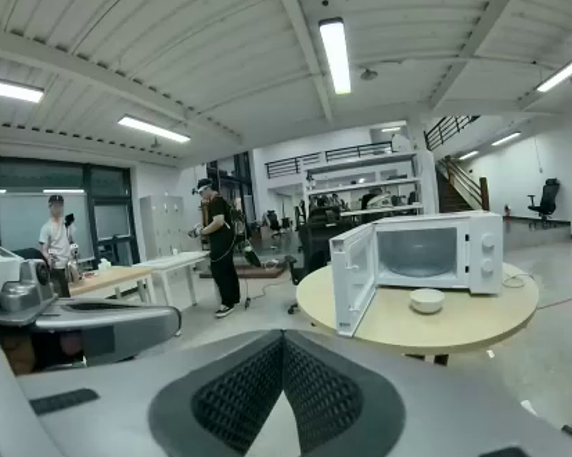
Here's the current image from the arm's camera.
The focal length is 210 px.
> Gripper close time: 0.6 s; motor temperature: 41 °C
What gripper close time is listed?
The listed gripper close time is 0.6 s.
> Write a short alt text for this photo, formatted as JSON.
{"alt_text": "A workshop-like room seen past a robot gripper, with kitchen equipment on a round table and people standing near long tables."}
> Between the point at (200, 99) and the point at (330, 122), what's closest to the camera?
point at (200, 99)
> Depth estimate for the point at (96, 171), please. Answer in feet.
10.6
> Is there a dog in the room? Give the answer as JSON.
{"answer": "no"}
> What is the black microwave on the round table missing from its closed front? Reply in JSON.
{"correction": "The microwave is white, not black, and its door is open rather than closed."}
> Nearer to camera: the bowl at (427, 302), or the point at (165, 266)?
bowl at (427, 302)
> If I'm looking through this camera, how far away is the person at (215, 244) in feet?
7.6
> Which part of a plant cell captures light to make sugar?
The chloroplast captures light to make sugar.
